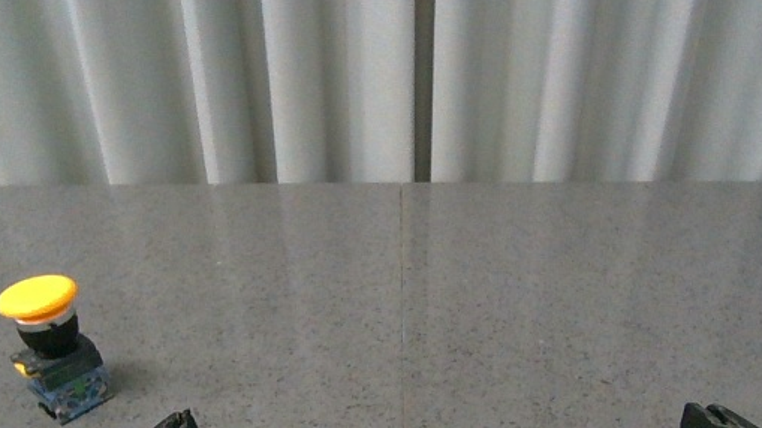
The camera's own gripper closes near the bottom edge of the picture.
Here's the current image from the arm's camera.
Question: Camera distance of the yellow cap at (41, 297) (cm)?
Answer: 31.2

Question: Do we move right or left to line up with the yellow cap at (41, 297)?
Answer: left

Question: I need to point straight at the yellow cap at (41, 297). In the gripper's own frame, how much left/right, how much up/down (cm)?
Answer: left by 18.4, down by 8.9

